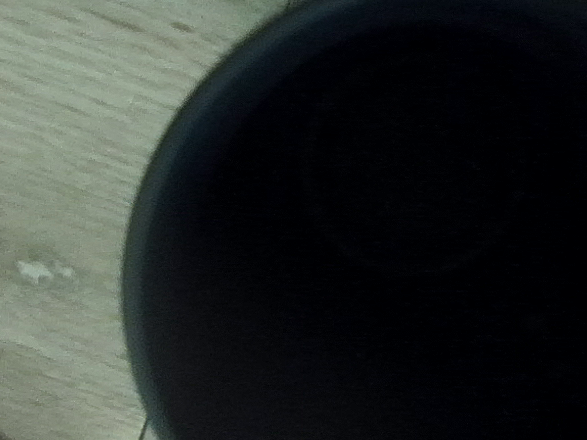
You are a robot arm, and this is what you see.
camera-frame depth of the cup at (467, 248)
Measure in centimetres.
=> 25.4
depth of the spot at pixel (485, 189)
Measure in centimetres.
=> 25.0
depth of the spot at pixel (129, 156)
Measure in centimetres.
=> 29.3
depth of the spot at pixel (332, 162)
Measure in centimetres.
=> 25.0
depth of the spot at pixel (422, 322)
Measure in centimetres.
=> 22.7
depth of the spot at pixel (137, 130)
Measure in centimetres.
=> 29.2
